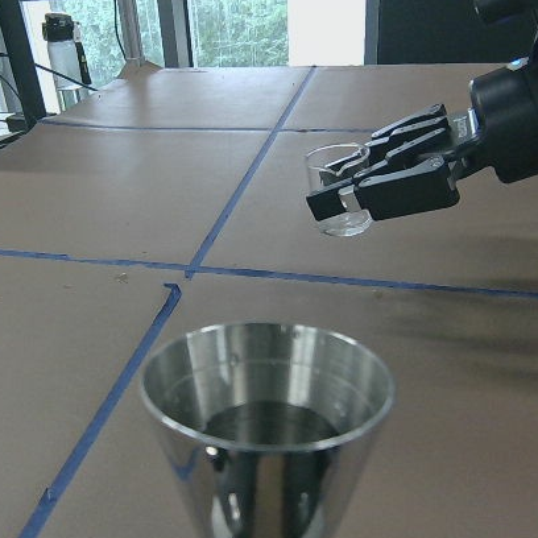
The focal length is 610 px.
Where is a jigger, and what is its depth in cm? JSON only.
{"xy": [268, 410], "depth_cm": 20.2}
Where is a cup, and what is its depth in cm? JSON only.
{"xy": [332, 162], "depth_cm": 47.7}
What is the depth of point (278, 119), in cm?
94.2
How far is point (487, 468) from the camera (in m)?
0.349
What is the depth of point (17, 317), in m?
0.525
